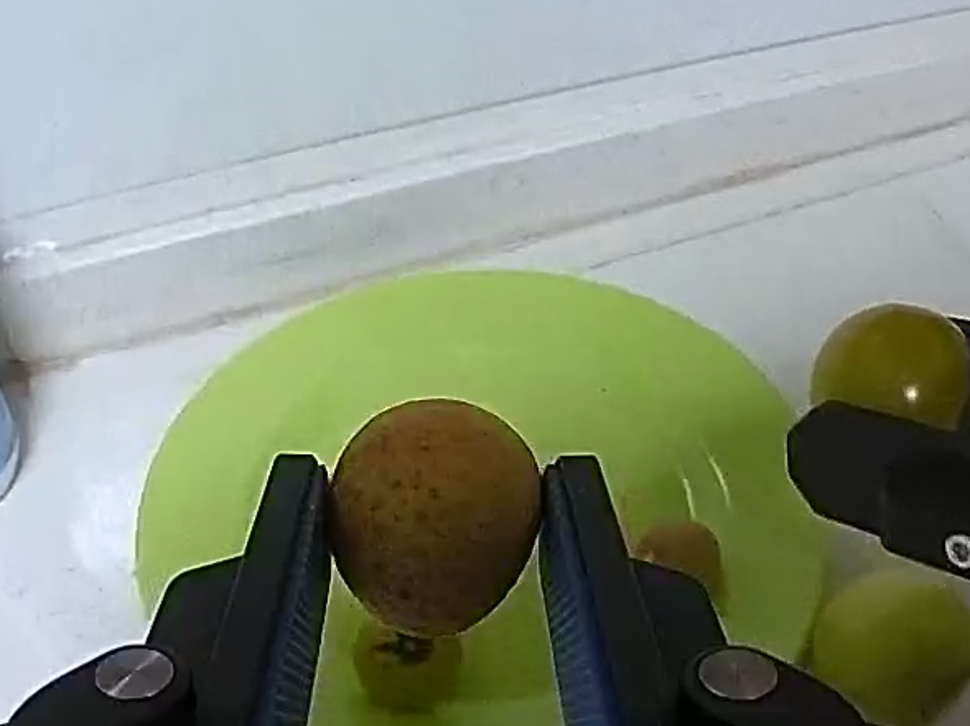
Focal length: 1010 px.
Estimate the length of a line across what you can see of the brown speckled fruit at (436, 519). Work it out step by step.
Physical size ≈ 2.9 cm
Opposite edges: (432, 398), (441, 637)
Size in the image = √((441 − 432)² + (637 − 398)²) = 239 px
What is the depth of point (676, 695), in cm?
7.4
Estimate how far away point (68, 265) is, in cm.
38.1
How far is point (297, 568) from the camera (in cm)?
9.4
